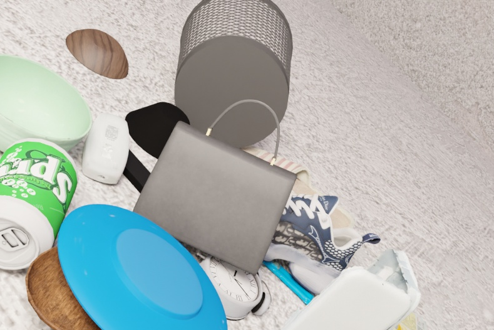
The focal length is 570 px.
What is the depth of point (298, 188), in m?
0.940
